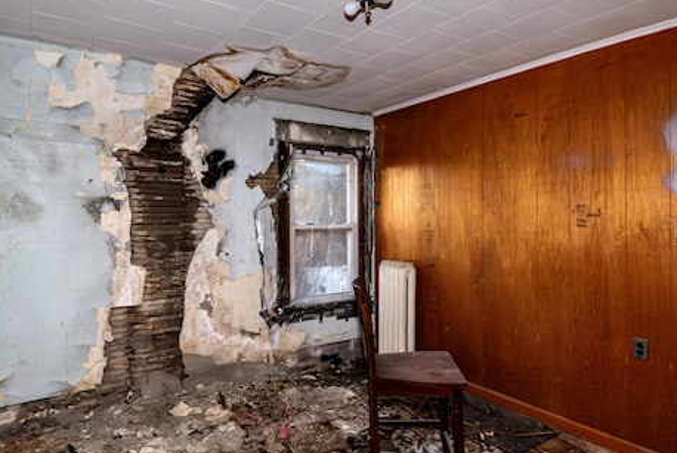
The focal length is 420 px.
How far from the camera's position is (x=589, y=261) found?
2.84 metres

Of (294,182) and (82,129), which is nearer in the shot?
(82,129)

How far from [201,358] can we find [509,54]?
3.08m

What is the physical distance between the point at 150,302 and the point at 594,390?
2.95 meters

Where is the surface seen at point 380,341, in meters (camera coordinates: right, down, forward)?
(0.35, 1.02, 3.89)

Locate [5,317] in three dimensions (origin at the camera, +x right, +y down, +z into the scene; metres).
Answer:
(-2.04, 0.56, 2.40)

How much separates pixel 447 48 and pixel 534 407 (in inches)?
96.6

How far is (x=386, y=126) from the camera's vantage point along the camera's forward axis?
4.18 meters

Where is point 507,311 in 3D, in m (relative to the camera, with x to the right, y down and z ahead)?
(1.20, 0.61, 3.24)

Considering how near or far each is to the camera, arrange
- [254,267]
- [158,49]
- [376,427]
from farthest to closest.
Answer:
[254,267] > [158,49] > [376,427]

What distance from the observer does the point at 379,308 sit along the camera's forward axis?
397 centimetres

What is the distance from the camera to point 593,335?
283 centimetres

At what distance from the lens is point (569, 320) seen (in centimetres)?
293

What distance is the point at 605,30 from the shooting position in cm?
256

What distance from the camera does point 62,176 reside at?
257cm

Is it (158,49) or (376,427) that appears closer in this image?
(376,427)

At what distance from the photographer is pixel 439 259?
3689 millimetres

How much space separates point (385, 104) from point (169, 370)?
2.92m

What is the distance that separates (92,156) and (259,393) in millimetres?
2121

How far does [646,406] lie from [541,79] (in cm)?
207

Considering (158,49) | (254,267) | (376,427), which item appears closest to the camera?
(376,427)

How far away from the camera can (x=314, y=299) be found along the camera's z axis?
3.95 m

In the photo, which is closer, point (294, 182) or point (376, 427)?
point (376, 427)
